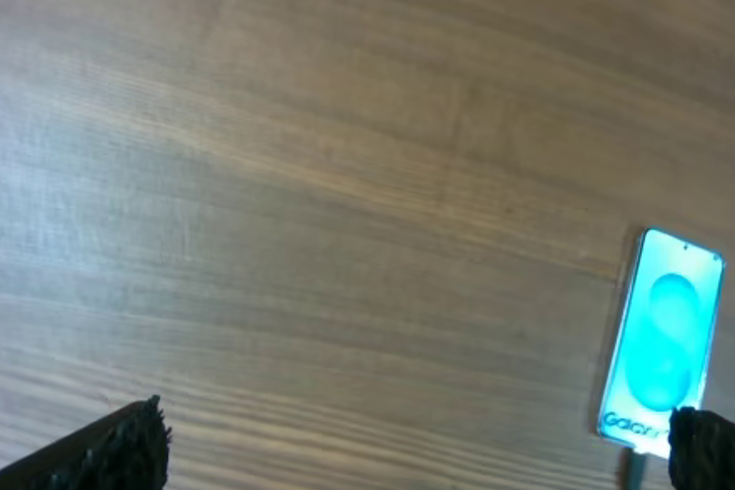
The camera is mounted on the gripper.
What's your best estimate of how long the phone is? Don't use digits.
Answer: six inches
